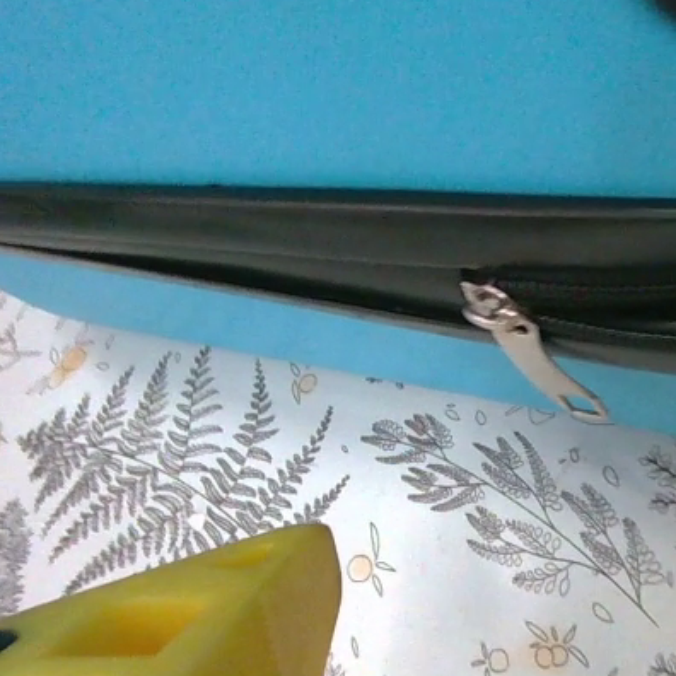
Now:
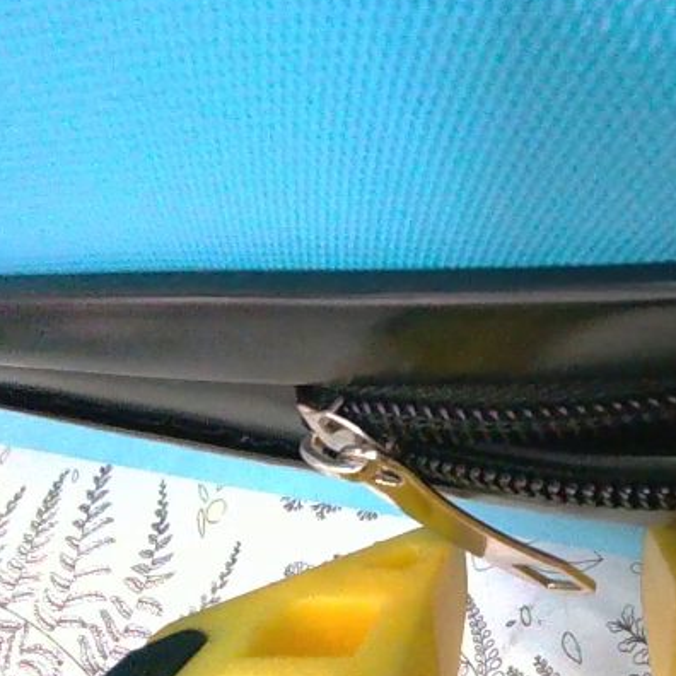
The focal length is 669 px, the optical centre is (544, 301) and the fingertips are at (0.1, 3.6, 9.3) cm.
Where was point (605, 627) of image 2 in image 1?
[636, 461]
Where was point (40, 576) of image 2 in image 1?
[159, 434]
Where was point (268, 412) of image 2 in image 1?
[430, 287]
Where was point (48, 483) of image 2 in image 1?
[154, 363]
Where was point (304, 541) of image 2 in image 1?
[388, 405]
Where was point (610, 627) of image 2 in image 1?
[640, 461]
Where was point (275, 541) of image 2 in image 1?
[362, 406]
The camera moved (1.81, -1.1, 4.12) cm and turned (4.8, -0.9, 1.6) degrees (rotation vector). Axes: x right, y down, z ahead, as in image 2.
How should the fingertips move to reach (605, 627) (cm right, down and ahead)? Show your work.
In image 1: (636, 461)
Lens distortion: small
Without the rotation = (636, 461) rotated by (-4.8, 0.9, -1.6) degrees = (654, 519)
Disparity in y = 519 - 627 = -108 px
Pixels from centre = 519 - 301 = 218 px
Depth = (focal length * move down - pixels from centre * move ahead) / disparity = (669 * (-1.1) - 218 * 4.12) / (-108) = (-735.9 - 898.16) / (-108) = -1634.06 / (-108) = 15.1 cm
Right of the camera = (x - centre x) * depth / focal length = (605 - 544) * 15.1 / 669 = 1.4 cm
Down from the camera = (y - centre y) * depth / focal length = (627 - 301) * 15.1 / 669 = 7.4 cm
From the fingertips = (right, down, depth) - fingertips = (1.4, 7.4, 15.1) - (0.1, 3.6, 9.3) = (1.3, 3.8, 5.8) cm
Between the fingers? no
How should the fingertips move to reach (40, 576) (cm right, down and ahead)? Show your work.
In image 1: (159, 434)
Lens distortion: small
Without the rotation = (159, 434) rotated by (-4.8, 0.9, -1.6) degrees = (170, 503)
Disparity in x = 170 - 40 = 130 px
Pixels from centre = 170 - 544 = -374 px
Depth = (focal length * move right - pixels from centre * move ahead) / disparity = (669 * 1.81 - (-374) * 4.12) / 130 = (1210.89 - (-1540.88)) / 130 = 2751.77 / 130 = 21.2 cm
Right of the camera ~ -16.2 cm
Down from the camera ~ 8.8 cm
From the fingertips = (right, down, depth) - fingertips = (-16.2, 8.8, 21.2) - (0.1, 3.6, 9.3) = (-16.3, 5.2, 11.9) cm
Between the fingers? no
